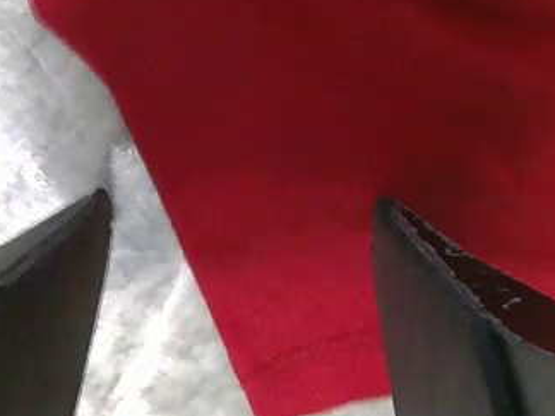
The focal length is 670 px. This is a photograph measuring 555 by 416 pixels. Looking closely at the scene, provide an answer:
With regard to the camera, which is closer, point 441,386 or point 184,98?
point 441,386

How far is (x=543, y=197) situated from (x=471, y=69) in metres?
0.04

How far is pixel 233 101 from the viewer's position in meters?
0.14

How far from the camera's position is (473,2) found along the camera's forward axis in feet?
0.41

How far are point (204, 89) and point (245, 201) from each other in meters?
0.03

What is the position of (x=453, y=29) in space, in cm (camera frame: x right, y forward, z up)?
(3.5, 12.9, 3.5)

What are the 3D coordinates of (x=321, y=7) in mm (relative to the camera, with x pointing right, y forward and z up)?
(8, 126, 39)

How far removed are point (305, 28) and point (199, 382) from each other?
106 millimetres

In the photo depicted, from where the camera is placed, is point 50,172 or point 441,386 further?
point 50,172

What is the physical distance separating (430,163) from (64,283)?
0.08m

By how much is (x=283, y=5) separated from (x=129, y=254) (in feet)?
0.23

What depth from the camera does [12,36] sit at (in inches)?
5.01

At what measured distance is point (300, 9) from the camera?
0.13 m

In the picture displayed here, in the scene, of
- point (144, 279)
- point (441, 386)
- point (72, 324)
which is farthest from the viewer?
point (144, 279)

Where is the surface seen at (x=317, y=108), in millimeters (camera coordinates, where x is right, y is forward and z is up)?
(8, 139, 21)

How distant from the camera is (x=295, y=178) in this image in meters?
0.15

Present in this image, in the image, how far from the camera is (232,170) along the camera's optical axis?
0.15 meters

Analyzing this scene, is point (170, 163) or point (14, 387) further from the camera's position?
point (170, 163)

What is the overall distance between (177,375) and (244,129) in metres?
0.08

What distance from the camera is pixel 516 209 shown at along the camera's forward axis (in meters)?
0.16

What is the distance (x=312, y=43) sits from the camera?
13.0cm

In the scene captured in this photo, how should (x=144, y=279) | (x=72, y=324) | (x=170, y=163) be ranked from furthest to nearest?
(x=144, y=279), (x=170, y=163), (x=72, y=324)

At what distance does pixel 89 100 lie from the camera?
13.7 centimetres
